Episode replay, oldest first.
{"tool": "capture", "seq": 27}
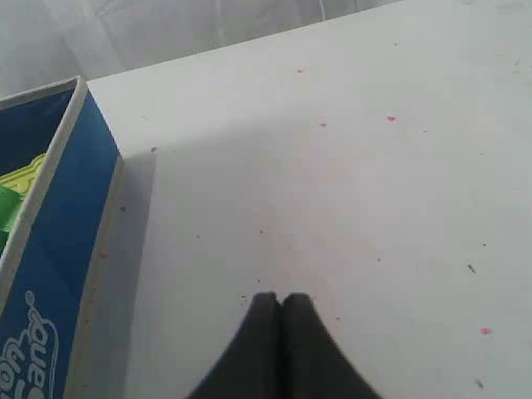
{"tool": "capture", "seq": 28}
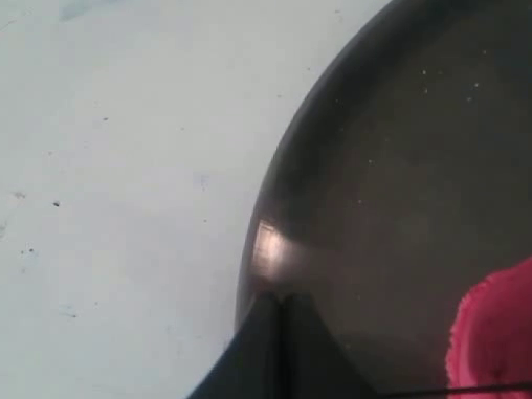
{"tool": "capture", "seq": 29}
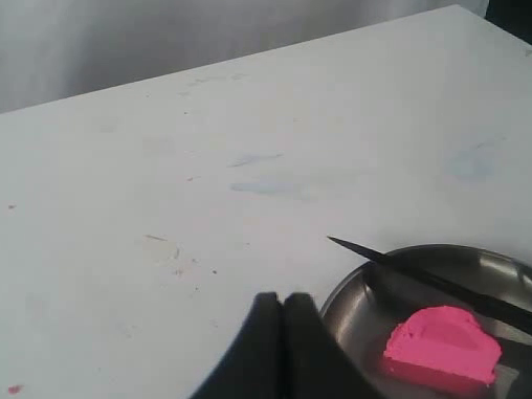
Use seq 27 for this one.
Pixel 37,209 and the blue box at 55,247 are twenty-nine millimetres apart.
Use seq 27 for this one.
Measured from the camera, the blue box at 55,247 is three hundred thirty-seven millimetres away.
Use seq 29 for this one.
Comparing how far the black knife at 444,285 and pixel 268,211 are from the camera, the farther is pixel 268,211.
